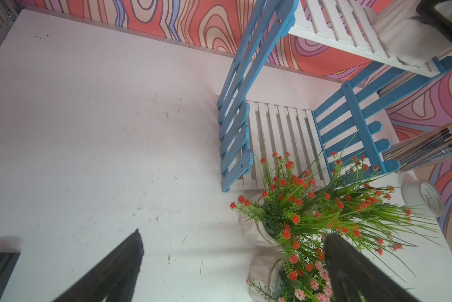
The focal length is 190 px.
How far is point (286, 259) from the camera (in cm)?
24.0
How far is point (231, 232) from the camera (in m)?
0.355
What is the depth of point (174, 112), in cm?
41.6
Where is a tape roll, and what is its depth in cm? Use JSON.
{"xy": [421, 199], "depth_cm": 51.5}
